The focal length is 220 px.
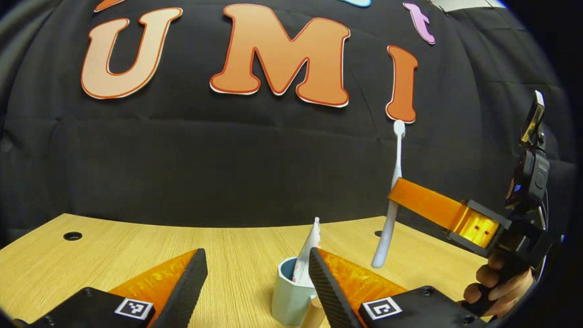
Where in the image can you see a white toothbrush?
(398, 151)

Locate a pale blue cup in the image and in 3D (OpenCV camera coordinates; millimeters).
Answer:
(290,301), at (7, 206, 230)

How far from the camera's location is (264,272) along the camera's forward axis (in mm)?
392

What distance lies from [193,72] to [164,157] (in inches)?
10.55

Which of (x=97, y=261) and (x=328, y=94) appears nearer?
(x=97, y=261)

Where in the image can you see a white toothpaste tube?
(311, 242)

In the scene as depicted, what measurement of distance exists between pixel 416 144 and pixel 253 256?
2.333 feet

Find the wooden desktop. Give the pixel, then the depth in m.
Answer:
(231, 245), 0.490 m

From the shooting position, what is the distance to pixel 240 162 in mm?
555

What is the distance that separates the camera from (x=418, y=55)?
64.7 cm

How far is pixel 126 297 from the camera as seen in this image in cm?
5.8

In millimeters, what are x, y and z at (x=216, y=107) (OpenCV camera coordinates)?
(-187, -167, 503)

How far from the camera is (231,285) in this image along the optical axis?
32.7 centimetres

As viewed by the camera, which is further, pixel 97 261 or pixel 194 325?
pixel 97 261

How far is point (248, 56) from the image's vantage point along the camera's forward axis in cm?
49.7

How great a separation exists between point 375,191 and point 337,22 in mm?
665

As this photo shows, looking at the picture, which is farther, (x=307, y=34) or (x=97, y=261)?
(x=307, y=34)

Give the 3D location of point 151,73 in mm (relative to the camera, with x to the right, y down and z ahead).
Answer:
(-356, -280, 425)

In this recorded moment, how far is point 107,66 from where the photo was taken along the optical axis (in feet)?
1.24

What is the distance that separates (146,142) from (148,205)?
0.689 ft

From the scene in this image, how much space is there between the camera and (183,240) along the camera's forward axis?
1.536 ft
